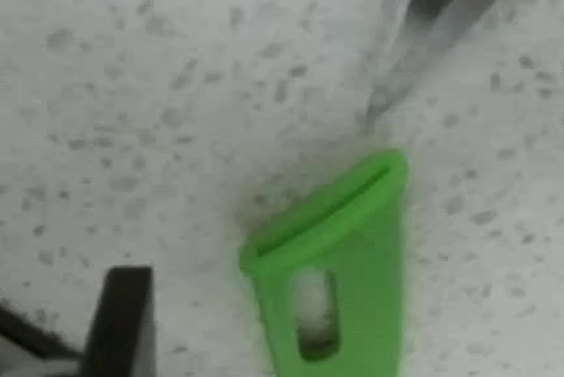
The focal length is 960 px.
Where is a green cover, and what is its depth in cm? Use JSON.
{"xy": [331, 235], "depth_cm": 16.3}
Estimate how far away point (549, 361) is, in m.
0.199
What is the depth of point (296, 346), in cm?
18.1
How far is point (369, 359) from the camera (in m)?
0.186
